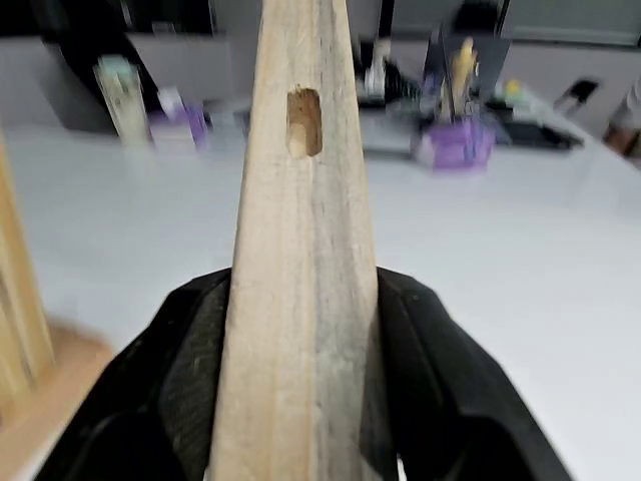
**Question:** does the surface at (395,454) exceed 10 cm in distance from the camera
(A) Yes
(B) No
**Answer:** (B) No

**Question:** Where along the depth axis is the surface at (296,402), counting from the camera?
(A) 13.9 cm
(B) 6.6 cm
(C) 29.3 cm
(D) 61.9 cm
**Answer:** (B) 6.6 cm

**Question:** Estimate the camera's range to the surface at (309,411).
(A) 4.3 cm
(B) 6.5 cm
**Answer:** (B) 6.5 cm

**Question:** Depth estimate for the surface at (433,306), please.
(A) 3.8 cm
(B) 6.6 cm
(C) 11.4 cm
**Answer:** (B) 6.6 cm

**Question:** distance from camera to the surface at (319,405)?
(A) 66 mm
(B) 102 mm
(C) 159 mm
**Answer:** (A) 66 mm

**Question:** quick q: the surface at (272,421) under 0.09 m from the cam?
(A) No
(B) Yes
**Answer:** (B) Yes

